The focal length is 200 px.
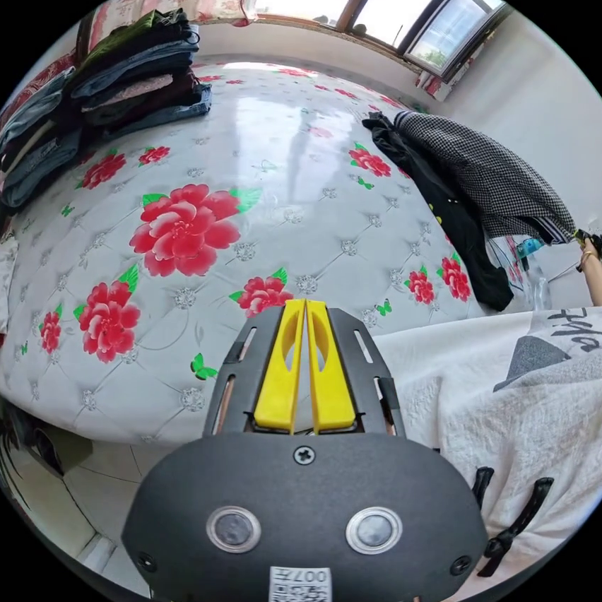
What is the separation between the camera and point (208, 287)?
0.926ft

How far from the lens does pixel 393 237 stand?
41.7 centimetres

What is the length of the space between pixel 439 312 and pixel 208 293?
46.9 centimetres

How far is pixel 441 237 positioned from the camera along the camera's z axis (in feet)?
1.60

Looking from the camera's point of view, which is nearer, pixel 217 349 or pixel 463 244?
pixel 217 349

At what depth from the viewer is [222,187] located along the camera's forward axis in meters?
0.34

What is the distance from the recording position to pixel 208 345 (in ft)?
0.84

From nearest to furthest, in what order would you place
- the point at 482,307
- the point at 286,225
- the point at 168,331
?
the point at 168,331, the point at 286,225, the point at 482,307

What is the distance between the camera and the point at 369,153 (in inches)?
20.65

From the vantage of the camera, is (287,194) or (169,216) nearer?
(169,216)

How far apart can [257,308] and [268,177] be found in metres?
0.29

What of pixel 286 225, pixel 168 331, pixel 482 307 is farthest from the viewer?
pixel 482 307

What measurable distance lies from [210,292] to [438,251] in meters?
0.56

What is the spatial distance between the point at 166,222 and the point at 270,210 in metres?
0.20

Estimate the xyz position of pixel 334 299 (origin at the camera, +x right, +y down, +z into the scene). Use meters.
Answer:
(0.056, -0.002, 0.328)

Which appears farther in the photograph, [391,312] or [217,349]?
[391,312]

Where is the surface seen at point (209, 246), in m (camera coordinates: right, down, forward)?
(-0.151, -0.088, 0.301)

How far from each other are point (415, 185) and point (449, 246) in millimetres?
242

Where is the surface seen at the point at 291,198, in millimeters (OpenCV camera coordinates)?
(-21, -207, 374)

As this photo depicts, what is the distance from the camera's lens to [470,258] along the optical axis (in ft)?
1.60

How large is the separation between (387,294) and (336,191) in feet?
0.86

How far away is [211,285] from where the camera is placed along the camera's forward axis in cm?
28.4

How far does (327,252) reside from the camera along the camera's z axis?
0.35m
